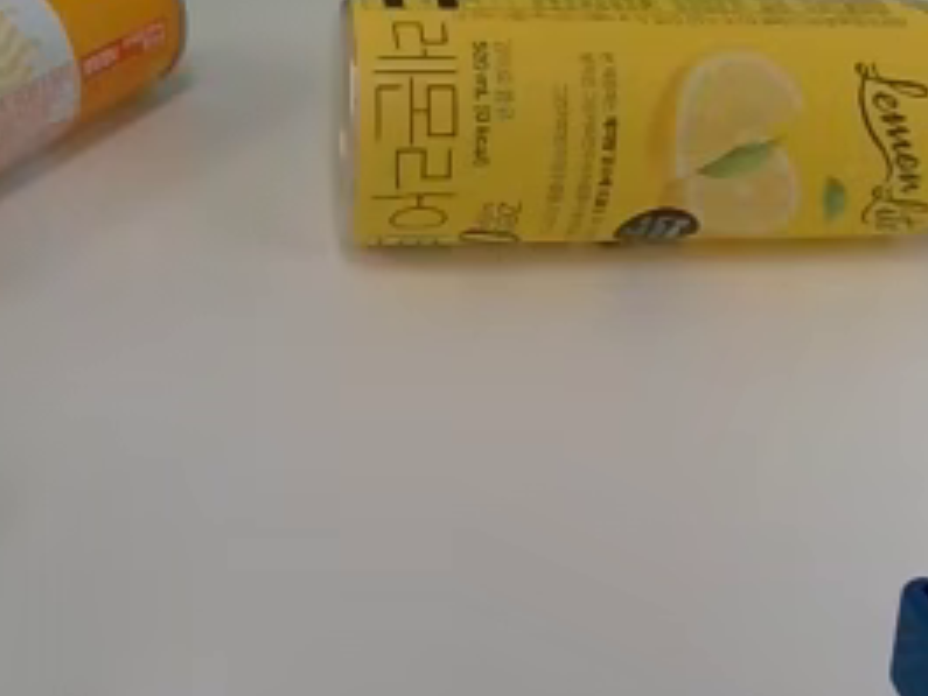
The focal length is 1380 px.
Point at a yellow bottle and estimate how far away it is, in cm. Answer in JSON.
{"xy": [432, 113], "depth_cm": 31.9}
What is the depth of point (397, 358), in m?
0.324
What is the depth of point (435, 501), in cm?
28.6
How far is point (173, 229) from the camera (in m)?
0.362
